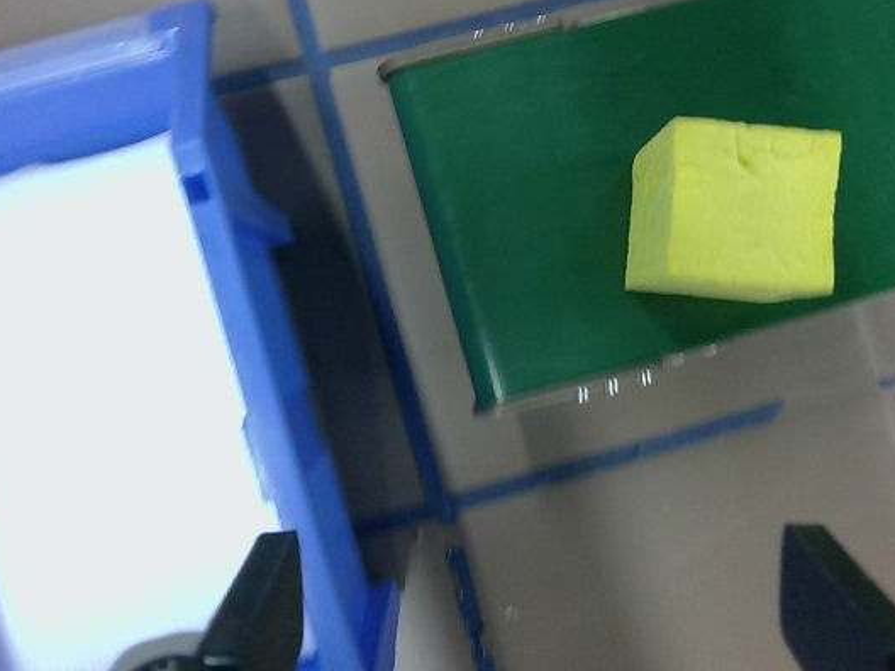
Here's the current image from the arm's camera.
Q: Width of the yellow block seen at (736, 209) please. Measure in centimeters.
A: Around 7.6 cm, I'd say.
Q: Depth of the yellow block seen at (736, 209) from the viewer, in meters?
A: About 0.295 m.
